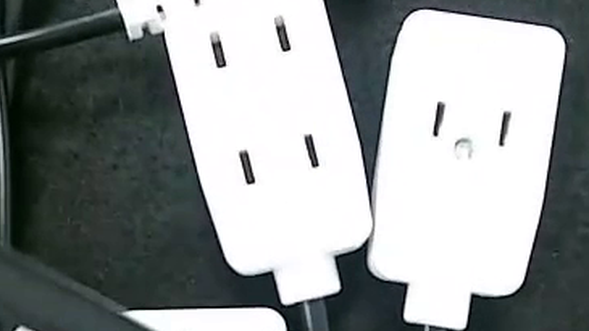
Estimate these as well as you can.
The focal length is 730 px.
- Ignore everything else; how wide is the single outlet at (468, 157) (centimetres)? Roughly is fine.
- 3 centimetres
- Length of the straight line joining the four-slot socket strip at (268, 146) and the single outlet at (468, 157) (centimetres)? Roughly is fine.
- 4 centimetres
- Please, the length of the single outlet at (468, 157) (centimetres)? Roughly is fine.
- 6 centimetres
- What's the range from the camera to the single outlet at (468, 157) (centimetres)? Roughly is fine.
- 13 centimetres
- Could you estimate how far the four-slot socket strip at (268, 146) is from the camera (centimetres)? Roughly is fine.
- 13 centimetres
